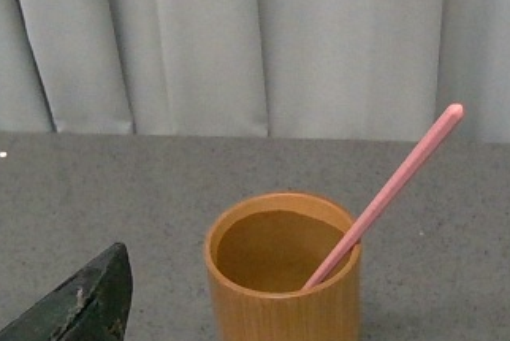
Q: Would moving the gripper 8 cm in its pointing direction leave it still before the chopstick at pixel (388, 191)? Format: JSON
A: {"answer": true}
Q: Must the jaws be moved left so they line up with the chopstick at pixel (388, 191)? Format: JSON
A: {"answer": false}
